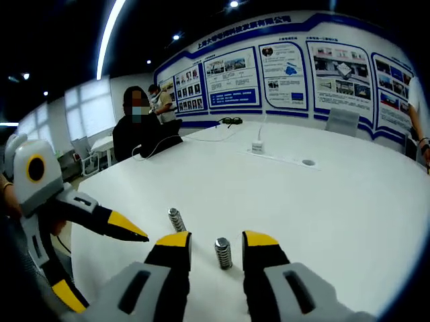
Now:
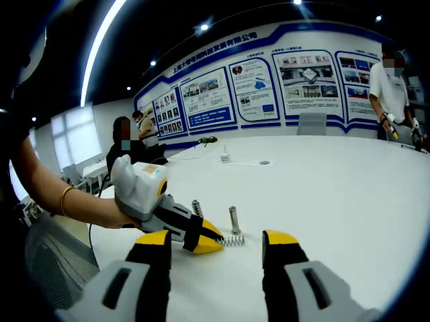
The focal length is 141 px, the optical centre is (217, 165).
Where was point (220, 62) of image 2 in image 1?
[249, 42]
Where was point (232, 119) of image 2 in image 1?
[257, 103]
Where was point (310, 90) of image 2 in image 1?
[343, 86]
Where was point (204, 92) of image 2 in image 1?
[230, 70]
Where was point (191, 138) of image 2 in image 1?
[211, 117]
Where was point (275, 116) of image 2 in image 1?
[304, 106]
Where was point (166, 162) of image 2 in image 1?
[180, 141]
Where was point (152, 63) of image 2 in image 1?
[175, 37]
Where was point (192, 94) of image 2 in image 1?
[216, 71]
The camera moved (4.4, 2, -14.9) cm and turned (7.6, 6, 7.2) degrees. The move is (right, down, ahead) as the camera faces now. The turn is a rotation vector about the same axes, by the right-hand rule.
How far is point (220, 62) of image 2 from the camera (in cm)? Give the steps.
In image 1: (249, 42)
Lens distortion: too large to triangulate
Depth by eye ~ 201.8 cm
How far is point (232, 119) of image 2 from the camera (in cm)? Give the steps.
In image 1: (257, 103)
Lens distortion: too large to triangulate
Depth by eye ~ 240.2 cm
